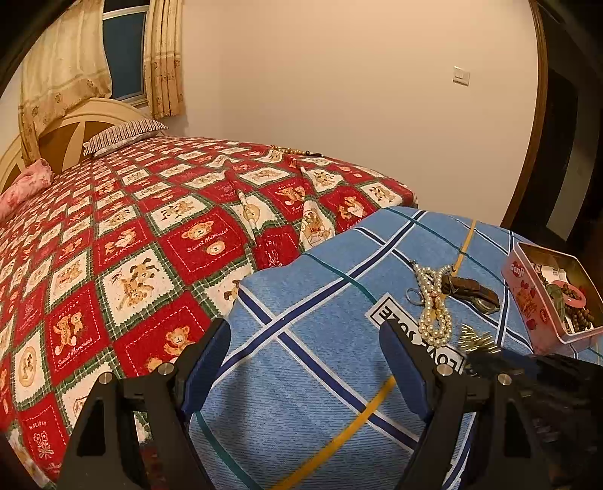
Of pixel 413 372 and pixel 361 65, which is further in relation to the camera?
pixel 361 65

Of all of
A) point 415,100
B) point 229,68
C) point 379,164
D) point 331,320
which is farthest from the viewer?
point 229,68

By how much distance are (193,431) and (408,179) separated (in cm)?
143.4

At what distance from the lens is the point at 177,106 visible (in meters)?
1.40

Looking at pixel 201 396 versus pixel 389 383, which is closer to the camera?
pixel 201 396

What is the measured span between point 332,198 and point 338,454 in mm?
317

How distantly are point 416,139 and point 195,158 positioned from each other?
112.3 cm

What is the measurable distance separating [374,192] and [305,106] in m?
1.31

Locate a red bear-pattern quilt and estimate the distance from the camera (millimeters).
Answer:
[151, 234], 248 millimeters

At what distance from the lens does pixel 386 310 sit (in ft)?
0.59

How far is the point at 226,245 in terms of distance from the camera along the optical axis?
24.6 centimetres

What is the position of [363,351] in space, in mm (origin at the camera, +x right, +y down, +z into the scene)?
(41, 62, 147)

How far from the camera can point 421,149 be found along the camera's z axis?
1.07 m

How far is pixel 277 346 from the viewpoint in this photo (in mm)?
138

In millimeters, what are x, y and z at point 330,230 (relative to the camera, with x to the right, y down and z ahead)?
(33, -37, 290)

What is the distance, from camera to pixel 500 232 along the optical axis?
0.29m

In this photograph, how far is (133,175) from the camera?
495 millimetres

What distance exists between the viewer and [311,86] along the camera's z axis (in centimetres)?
120.8
